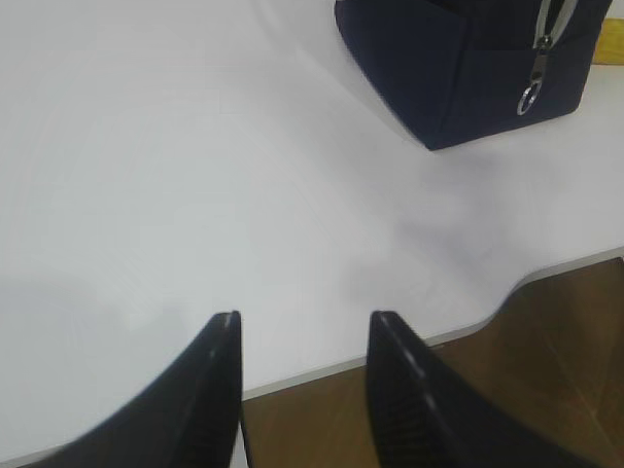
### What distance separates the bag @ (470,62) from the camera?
Approx. 14.4 inches.

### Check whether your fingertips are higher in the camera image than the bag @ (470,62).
No.

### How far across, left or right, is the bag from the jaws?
Right: 4.8 inches.

